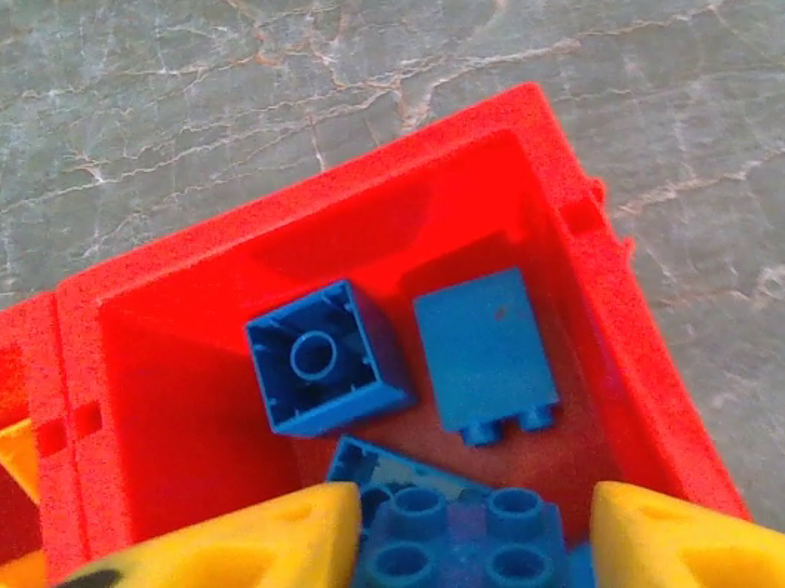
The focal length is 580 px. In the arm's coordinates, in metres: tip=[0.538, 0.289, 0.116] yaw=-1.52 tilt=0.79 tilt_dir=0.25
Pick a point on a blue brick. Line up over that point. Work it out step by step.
Blue brick: at (451, 578)
Where the gripper would land: (480, 510)
Gap right in the picture ≈ -0.003 m
Gap up in the picture ≈ -0.010 m
Picture right, in the arm's axes = (cos(yaw), sin(yaw)) = (cos(-1.52), sin(-1.52)) = (0.051, -0.999)
Picture up, in the arm's axes = (-sin(yaw), cos(yaw)) = (0.999, 0.051)
Move = gap right * picture right + gap up * picture up = -0.003 * (0.051, -0.999) + (-0.010) * (0.999, 0.051) = (-0.010, 0.002) m
Goal = tip + move = (0.538, 0.289) + (-0.010, 0.002) = (0.528, 0.291) m
Length of the move = sqrt((-0.010)^2 + 0.002^2) = 0.010 m
Lined up before the move (within 0.02 m)? 0.010 < 0.02, so yes
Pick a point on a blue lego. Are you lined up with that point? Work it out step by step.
Blue lego: at (490, 375)
Where the gripper would land: (480, 510)
Gap right in the picture ≈ -0.007 m
Gap up in the picture ≈ 0.031 m
Picture right, in the arm's axes = (cos(yaw), sin(yaw)) = (cos(-1.52), sin(-1.52)) = (0.051, -0.999)
Picture up, in the arm's axes = (-sin(yaw), cos(yaw)) = (0.999, 0.051)
Move = gap right * picture right + gap up * picture up = -0.007 * (0.051, -0.999) + 0.031 * (0.999, 0.051) = (0.031, 0.009) m
Goal = tip + move = (0.538, 0.289) + (0.031, 0.009) = (0.569, 0.298) m
Length of the move = sqrt(0.031^2 + 0.009^2) = 0.032 m
Lined up (within 0.02 m)? 0.032 >= 0.02, so no
